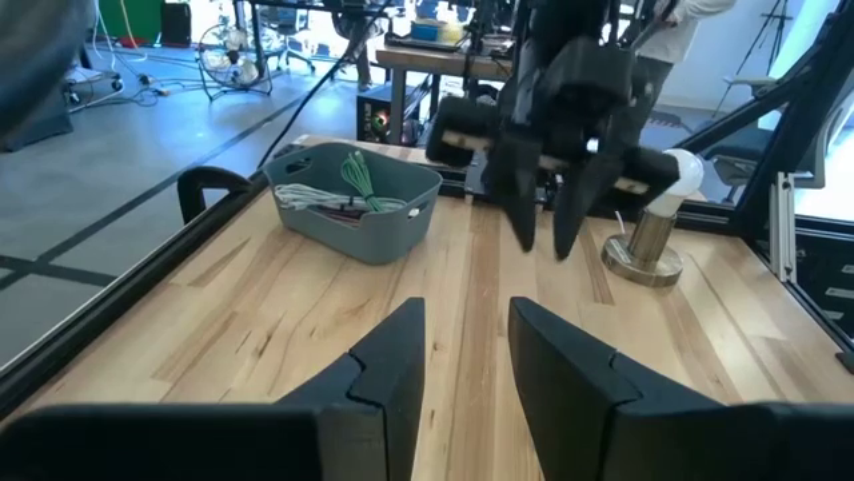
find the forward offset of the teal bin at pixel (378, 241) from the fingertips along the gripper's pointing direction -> 0.362 metres
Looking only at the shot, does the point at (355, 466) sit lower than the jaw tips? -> yes
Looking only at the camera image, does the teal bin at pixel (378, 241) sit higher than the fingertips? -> yes
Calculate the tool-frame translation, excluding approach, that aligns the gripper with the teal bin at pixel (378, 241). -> 0.069 metres to the left / 0.107 metres down
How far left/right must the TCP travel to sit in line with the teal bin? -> 0.069 metres to the left
